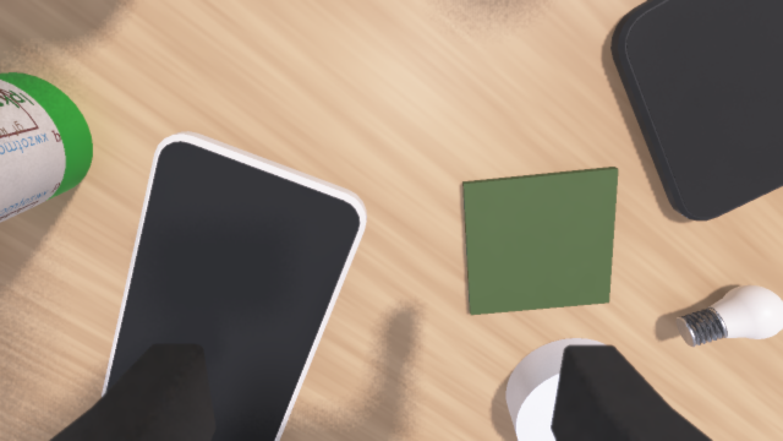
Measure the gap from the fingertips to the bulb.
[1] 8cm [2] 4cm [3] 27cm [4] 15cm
4
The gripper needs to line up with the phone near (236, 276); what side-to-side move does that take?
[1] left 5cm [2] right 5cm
1
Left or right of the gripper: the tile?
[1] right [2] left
1
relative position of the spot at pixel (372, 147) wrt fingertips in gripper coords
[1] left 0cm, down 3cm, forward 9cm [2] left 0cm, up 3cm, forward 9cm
2
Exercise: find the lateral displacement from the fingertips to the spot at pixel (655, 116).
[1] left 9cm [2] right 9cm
2
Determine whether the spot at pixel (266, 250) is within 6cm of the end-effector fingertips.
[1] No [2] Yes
1
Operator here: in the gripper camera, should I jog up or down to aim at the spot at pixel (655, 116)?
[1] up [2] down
1
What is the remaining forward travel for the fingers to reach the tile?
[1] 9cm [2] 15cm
1
